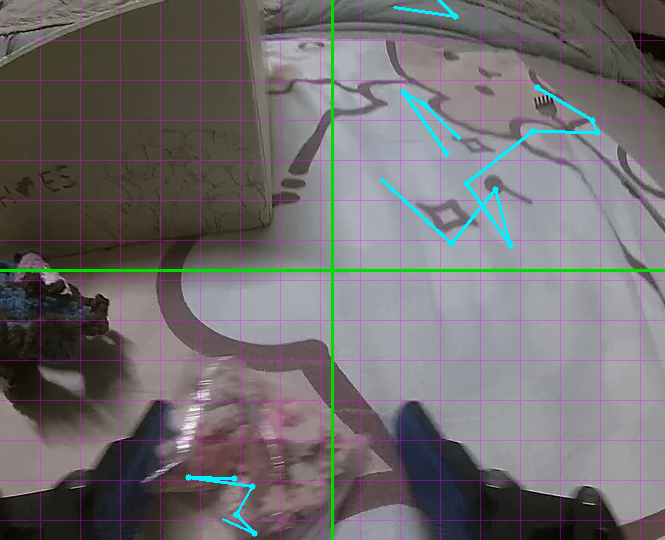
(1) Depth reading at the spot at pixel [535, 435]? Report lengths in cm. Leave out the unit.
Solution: 10.4
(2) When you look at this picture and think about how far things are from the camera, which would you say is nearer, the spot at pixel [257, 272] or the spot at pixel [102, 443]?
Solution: spot at pixel [102, 443]
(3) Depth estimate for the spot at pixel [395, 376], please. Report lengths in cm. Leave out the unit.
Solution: 11.9
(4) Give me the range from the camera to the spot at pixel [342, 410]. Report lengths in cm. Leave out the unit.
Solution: 11.0
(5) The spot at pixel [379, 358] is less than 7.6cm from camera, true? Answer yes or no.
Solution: No.
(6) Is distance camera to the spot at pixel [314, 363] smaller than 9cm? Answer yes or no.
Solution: No.
